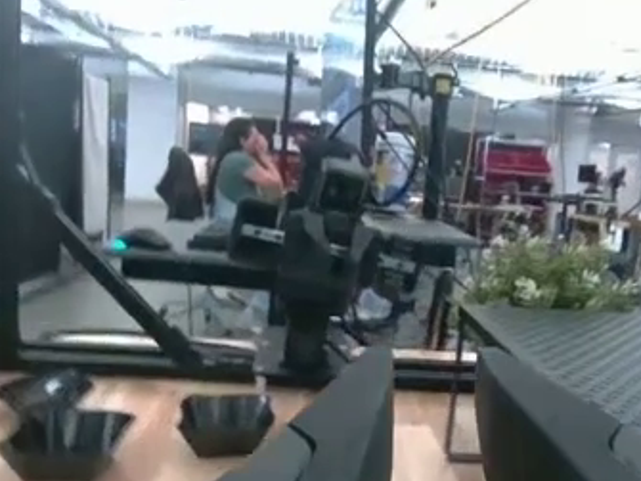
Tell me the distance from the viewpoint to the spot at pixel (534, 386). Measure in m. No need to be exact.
0.08 m
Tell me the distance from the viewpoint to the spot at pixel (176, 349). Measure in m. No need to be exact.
0.76 m
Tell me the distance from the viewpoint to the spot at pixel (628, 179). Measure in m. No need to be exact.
4.57 m
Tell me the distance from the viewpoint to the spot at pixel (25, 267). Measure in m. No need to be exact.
0.71 m
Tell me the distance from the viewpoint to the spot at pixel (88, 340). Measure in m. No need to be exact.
0.84 m
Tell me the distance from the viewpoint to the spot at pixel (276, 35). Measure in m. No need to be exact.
3.96 m
